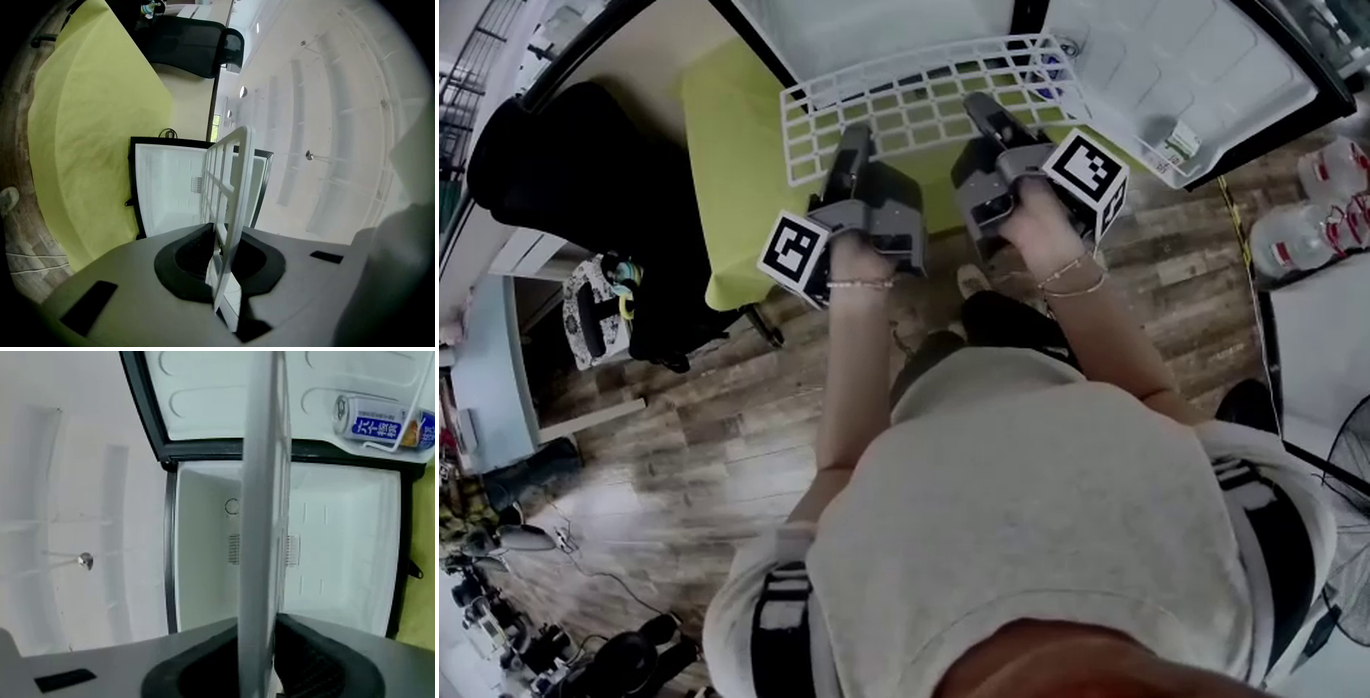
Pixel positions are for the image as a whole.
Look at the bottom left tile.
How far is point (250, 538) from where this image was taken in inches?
2.55

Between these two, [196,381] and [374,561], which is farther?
[374,561]

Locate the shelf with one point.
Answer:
(260, 517)

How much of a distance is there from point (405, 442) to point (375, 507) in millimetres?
198

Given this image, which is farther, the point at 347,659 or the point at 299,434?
the point at 299,434

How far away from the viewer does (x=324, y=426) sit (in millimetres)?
193

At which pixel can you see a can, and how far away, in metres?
[386,428], 0.134 metres

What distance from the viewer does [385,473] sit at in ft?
0.794

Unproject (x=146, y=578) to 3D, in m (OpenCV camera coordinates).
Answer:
(-1.139, 0.831, 2.998)

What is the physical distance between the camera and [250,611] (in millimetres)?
67

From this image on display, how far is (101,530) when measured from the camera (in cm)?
253.3

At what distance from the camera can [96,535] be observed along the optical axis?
2.439 m

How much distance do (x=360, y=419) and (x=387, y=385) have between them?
73 millimetres

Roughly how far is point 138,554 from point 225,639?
3097 mm

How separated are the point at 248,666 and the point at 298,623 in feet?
0.112

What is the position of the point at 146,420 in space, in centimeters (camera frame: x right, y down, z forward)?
(-10.8, -14.6, 25.7)

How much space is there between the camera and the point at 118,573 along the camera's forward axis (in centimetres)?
282.4

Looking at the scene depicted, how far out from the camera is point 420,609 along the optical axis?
0.193m

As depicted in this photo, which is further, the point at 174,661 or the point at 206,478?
the point at 206,478
